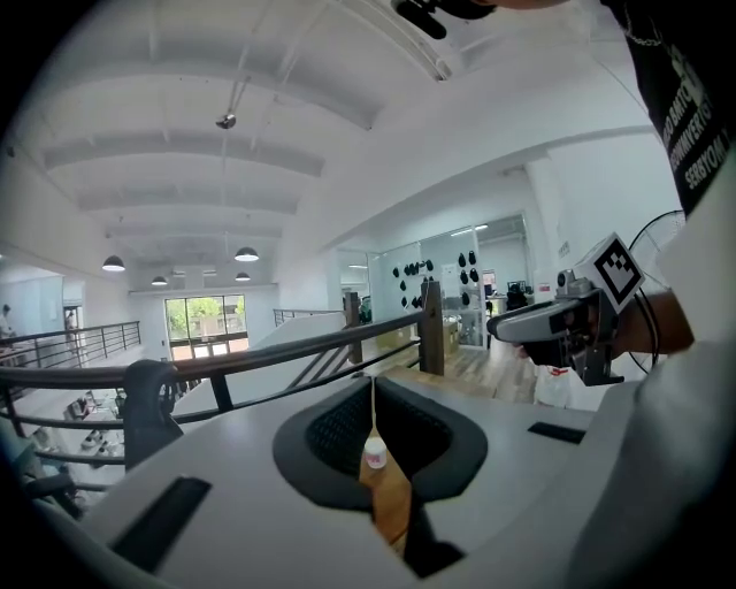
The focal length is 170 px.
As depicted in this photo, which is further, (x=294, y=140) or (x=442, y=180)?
(x=294, y=140)

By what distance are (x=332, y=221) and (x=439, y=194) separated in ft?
5.83

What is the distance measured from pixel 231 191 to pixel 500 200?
5.38 m

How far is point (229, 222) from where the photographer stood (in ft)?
12.37

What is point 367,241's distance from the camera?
460.0 centimetres

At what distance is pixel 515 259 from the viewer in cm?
505.8

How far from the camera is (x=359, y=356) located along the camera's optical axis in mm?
2638

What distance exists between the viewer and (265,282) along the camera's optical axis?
576.3cm

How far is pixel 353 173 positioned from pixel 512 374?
360.0 centimetres

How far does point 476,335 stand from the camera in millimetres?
3040

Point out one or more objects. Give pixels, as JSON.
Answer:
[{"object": "container", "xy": [374, 453]}]

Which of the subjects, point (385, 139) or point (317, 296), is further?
point (317, 296)

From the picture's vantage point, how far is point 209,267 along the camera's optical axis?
433.7 centimetres

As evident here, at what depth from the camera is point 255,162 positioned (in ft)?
7.75

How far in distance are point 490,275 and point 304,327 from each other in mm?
6574

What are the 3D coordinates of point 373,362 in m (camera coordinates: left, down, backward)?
(-0.018, 0.444, -1.058)

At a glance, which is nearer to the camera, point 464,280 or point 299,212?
point 464,280

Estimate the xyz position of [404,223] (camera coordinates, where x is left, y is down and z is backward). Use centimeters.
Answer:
(-82.0, -168.3, -399.6)
